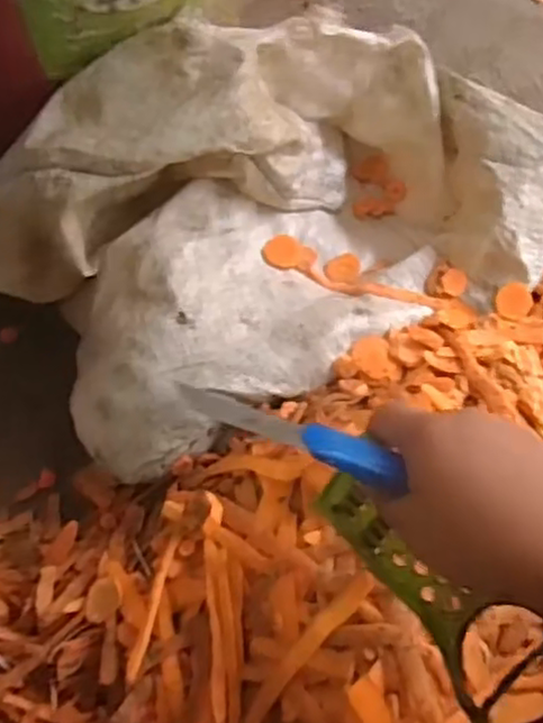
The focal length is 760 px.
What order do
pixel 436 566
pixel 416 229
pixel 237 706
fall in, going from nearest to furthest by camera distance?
pixel 436 566, pixel 237 706, pixel 416 229

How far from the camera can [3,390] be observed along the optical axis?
90.1 centimetres

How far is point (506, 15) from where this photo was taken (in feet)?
3.853

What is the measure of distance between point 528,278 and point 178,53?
415mm

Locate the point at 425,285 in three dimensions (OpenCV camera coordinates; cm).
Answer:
(16.3, -8.1, 78.8)

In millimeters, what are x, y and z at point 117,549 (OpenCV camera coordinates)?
(-137, 168, 713)

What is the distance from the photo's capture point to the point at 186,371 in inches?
27.39

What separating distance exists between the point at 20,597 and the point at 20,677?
70mm

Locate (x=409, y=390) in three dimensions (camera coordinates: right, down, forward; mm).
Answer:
(126, 25, 686)

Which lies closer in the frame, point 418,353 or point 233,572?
point 233,572

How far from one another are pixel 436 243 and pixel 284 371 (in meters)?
0.242

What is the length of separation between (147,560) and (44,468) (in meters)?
0.195

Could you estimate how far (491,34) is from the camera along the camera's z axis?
1150mm

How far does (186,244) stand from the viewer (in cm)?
74.2

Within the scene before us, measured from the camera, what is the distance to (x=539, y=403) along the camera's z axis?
720mm

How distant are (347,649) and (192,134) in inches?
17.66

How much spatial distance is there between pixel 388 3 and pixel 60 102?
2.252 feet

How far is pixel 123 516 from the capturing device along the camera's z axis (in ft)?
2.526

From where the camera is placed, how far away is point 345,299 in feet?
2.516

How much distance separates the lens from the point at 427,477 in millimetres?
302

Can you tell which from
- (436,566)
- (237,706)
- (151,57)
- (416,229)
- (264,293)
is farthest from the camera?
(416,229)

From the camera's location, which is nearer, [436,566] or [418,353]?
[436,566]

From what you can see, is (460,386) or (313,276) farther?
(313,276)
